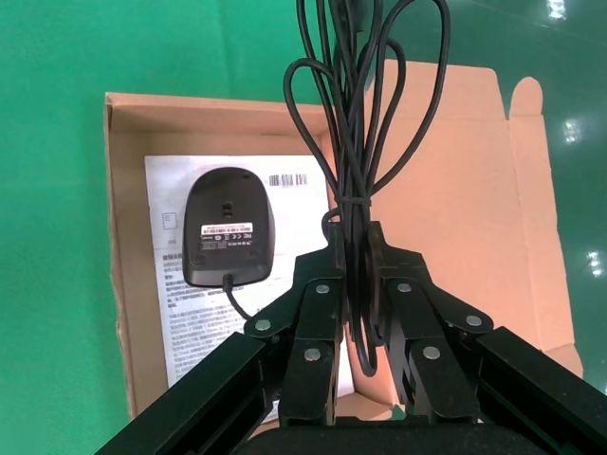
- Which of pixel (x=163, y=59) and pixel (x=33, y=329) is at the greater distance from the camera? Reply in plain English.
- Probably pixel (x=163, y=59).
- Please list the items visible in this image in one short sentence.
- The image shows an open cardboard box, a black computer mouse, printed paper, black cables and a black gripper.
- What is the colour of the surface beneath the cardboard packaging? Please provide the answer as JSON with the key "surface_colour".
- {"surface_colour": "green"}
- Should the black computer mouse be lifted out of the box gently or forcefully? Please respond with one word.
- Gently
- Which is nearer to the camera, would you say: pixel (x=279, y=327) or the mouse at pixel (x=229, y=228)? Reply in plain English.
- That would be pixel (x=279, y=327).
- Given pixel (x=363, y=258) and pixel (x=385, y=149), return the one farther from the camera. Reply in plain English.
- Pixel (x=385, y=149), by depth.
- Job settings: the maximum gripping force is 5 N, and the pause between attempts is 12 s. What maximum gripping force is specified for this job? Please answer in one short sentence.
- The maximum gripping force specified is 5 N.
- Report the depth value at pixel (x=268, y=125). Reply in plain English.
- Roughly 341 millimeters from the viewpoint.
